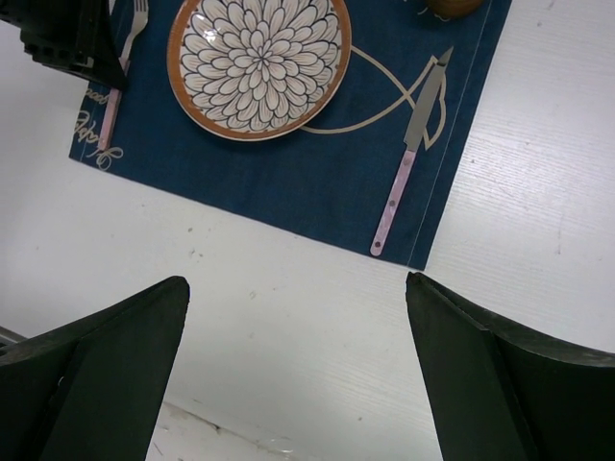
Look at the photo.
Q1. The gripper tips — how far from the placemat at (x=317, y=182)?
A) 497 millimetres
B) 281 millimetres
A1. B

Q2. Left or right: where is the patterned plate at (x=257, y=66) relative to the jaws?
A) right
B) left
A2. B

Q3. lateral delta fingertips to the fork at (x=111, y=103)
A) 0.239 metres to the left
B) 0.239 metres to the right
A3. A

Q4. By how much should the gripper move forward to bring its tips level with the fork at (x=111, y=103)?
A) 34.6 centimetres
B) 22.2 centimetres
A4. A

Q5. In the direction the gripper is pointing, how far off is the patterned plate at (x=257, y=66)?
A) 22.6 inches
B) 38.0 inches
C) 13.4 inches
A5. C

